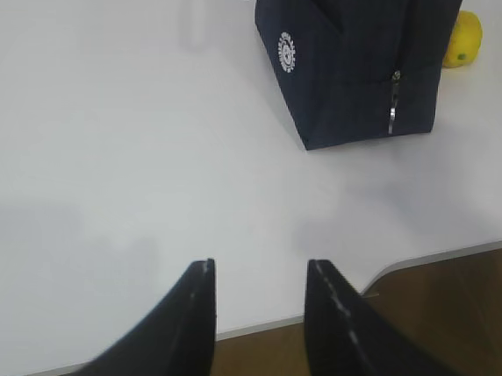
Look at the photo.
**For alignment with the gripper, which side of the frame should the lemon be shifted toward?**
Left

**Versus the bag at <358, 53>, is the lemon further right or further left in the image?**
Right

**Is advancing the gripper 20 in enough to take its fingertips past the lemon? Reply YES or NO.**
YES

